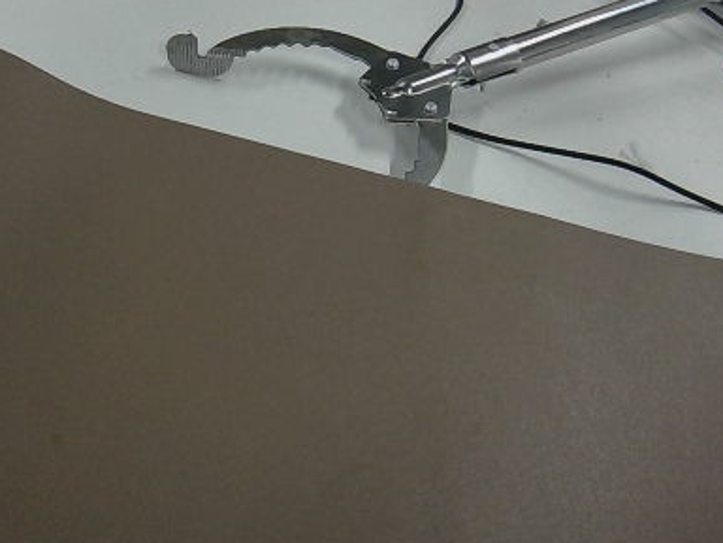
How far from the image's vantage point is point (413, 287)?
257 mm

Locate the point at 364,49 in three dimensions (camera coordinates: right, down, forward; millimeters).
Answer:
(1, -118, 464)

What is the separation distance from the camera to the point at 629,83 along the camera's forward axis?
1.730ft

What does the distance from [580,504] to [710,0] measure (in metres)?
0.398

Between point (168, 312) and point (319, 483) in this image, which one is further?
point (168, 312)

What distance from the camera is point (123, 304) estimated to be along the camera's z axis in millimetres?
230

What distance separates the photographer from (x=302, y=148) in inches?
17.16

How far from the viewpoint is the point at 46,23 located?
455mm

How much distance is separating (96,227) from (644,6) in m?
0.373

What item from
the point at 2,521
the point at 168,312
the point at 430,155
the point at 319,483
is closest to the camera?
the point at 2,521

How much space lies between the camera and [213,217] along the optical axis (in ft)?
0.840

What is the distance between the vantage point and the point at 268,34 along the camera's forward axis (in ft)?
1.515

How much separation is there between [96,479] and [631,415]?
0.141 m

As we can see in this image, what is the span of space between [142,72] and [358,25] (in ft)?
0.445

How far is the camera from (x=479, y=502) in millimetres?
220

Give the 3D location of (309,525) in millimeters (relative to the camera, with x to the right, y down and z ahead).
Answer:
(-12, 59, 206)

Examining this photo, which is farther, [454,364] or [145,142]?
[145,142]

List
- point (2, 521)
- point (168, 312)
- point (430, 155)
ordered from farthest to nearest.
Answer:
point (430, 155), point (168, 312), point (2, 521)

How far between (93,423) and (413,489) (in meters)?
0.079

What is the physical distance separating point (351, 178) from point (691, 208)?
25.9 centimetres

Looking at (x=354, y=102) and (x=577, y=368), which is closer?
(x=577, y=368)

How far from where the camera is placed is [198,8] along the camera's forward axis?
0.490 metres

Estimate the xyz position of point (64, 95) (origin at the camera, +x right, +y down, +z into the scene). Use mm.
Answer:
(-95, -57, 272)
